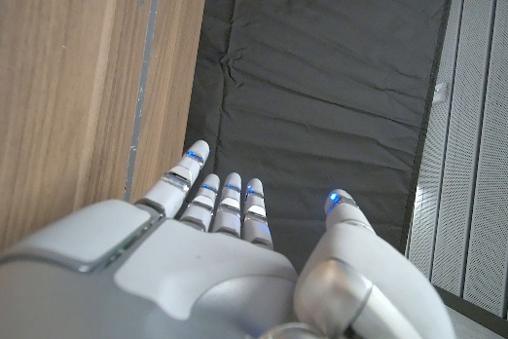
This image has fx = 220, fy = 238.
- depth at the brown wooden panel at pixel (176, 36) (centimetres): 35.2
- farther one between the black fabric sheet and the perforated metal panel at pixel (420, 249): perforated metal panel
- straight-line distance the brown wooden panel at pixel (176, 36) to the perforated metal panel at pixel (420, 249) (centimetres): 179.2
